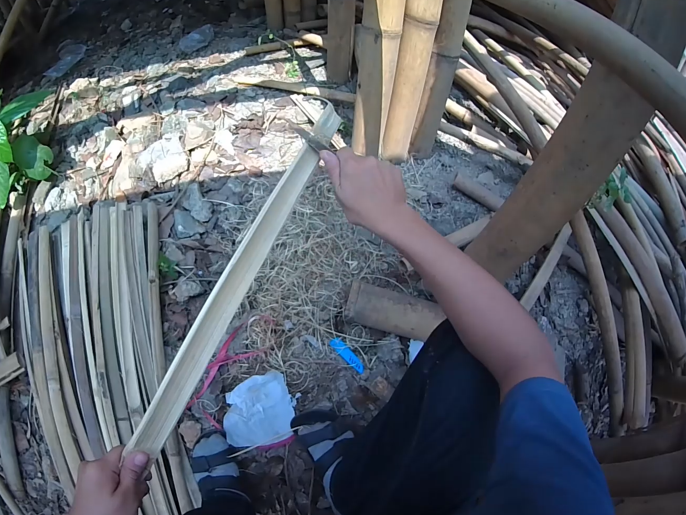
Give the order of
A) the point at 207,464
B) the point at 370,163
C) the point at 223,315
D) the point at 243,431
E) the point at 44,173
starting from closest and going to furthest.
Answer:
the point at 223,315 < the point at 370,163 < the point at 207,464 < the point at 243,431 < the point at 44,173

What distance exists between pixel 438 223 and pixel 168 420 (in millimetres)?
763

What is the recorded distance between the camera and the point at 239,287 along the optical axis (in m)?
0.322

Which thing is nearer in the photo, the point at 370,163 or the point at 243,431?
the point at 370,163

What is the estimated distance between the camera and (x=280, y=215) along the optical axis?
36.8 centimetres

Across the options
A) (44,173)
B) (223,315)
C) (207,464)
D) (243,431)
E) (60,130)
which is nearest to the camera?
(223,315)

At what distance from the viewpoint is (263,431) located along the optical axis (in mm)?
572

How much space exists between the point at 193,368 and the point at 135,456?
10.9cm

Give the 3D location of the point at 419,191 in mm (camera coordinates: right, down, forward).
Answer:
(218, -181, 876)

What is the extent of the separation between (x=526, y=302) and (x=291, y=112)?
92.1 centimetres

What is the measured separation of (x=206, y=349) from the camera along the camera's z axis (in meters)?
0.287

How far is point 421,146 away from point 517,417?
2.777ft

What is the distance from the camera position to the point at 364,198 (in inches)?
15.32

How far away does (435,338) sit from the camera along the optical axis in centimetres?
42.5

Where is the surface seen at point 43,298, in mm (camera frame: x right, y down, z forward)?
(-700, 102, 517)

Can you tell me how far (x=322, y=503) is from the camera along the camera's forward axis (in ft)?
1.743

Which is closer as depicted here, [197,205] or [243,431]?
[243,431]

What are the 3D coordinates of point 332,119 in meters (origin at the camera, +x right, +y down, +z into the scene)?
(-0.010, -0.203, 0.447)

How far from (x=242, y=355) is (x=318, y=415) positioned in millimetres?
207

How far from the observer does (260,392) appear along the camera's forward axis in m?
0.606

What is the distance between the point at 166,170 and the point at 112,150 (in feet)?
0.932

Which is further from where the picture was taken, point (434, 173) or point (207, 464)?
point (434, 173)

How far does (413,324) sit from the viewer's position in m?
0.661
